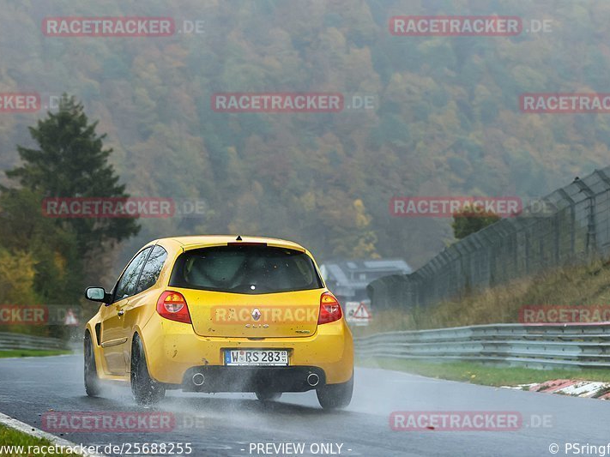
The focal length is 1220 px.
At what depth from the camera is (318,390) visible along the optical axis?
38.1 feet

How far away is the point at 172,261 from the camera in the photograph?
37.4 ft

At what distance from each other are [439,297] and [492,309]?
6.37 metres

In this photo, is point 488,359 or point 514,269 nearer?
point 488,359

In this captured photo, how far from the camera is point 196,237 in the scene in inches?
468

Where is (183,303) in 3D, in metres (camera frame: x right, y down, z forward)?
(-1.10, 0.68, 11.06)

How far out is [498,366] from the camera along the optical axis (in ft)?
76.8

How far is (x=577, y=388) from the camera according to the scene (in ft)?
52.3

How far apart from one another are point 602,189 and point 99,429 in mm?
16214

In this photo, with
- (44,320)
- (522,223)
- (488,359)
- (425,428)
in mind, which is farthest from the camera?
(44,320)

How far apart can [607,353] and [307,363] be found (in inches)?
310

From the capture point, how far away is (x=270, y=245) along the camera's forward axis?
1162 cm

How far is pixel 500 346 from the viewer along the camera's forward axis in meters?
23.3

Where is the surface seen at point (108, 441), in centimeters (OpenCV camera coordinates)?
(-138, 150, 854)

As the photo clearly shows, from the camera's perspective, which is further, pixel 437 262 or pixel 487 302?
pixel 437 262

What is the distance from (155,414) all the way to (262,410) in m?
1.34

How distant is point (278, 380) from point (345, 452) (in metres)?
2.87

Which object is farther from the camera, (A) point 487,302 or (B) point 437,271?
(B) point 437,271

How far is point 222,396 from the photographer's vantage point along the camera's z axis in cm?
1333

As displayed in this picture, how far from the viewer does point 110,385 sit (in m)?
13.0

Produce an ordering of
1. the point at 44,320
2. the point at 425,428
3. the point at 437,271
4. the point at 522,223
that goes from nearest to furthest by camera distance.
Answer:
the point at 425,428, the point at 522,223, the point at 437,271, the point at 44,320

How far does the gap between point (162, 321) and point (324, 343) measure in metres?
1.51

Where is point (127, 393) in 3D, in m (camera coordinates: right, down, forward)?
(-2.00, 1.87, 13.75)
